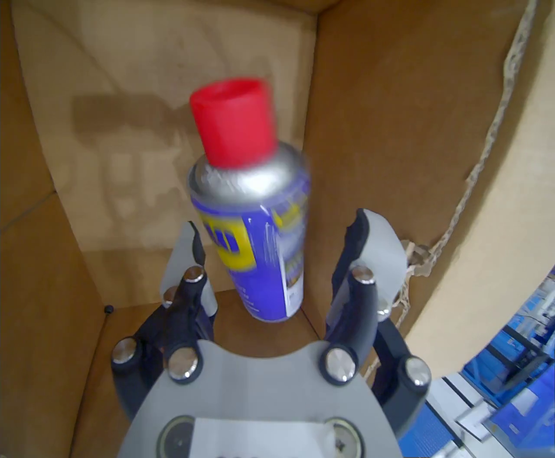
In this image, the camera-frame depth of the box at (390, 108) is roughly 11.6 cm.
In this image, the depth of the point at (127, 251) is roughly 19.8 cm.
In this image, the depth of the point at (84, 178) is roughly 15.7 cm.
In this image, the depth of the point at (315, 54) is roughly 17.2 cm.
